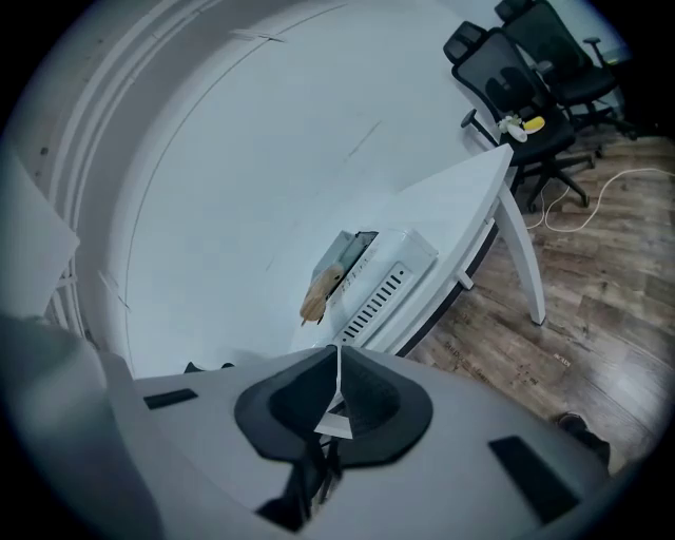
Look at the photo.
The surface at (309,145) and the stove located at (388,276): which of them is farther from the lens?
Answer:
The surface at (309,145).
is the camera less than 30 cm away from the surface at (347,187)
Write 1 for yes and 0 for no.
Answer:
0
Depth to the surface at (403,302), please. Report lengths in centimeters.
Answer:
24.0 cm.
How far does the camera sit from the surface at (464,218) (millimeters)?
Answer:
229 mm.
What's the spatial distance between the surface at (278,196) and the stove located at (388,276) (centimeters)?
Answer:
73.7 cm.
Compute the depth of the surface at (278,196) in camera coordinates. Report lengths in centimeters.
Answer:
73.8 cm.
